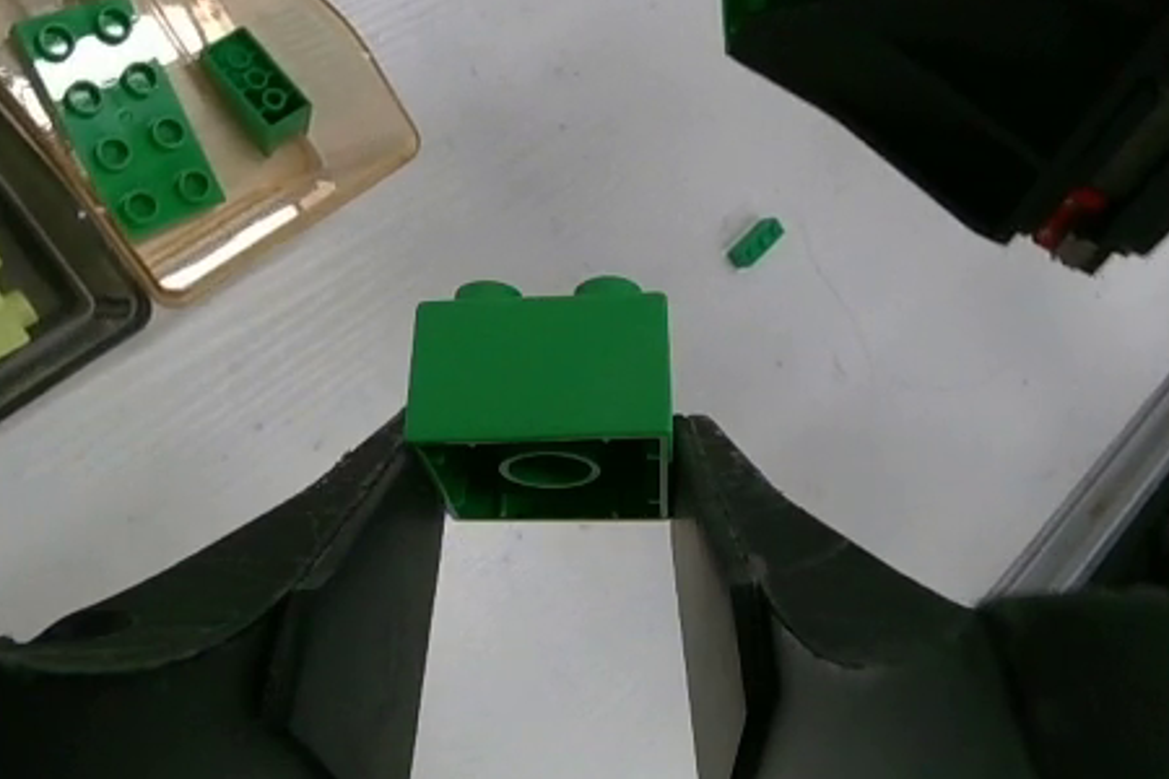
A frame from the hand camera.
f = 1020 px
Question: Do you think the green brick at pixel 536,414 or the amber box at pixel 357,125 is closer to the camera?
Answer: the green brick

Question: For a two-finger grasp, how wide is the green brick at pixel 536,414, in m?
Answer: 0.033 m

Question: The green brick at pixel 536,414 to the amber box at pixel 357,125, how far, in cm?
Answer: 19.3 cm

